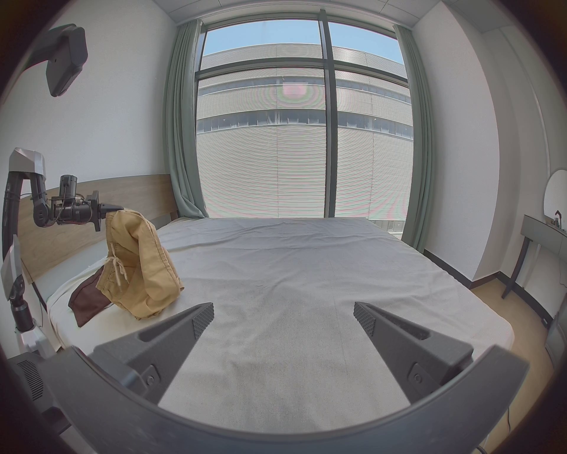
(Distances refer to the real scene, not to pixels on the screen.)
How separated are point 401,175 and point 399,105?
2.553 feet

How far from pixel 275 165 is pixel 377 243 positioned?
43.72 inches

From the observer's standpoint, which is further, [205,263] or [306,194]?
[306,194]

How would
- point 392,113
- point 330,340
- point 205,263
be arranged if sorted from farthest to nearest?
point 392,113, point 205,263, point 330,340

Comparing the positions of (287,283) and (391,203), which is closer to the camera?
(287,283)

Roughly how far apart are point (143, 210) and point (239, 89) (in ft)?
4.822

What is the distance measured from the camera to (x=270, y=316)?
39.0 cm

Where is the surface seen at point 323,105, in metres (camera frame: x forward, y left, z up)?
(1.259, -0.404, 1.221)

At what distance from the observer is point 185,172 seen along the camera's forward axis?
129.1 centimetres

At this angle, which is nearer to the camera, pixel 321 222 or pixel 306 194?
pixel 321 222

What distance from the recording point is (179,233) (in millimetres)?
1024

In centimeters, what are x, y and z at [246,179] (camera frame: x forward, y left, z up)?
(144.5, 36.0, 46.5)

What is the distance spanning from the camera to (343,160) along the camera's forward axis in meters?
1.323

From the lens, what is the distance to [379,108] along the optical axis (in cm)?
114.5

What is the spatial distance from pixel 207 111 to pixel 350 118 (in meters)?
1.429

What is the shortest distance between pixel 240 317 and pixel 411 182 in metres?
1.831

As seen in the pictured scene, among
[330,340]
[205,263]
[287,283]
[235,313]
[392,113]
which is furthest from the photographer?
[392,113]

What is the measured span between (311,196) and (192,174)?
1.203 m

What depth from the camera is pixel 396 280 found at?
1.612 ft

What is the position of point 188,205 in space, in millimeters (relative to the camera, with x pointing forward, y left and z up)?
(1363, 944, 212)

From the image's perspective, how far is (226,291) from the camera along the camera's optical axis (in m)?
0.486

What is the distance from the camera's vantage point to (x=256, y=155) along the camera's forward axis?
138.3 cm

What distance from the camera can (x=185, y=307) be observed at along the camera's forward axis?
0.404 metres
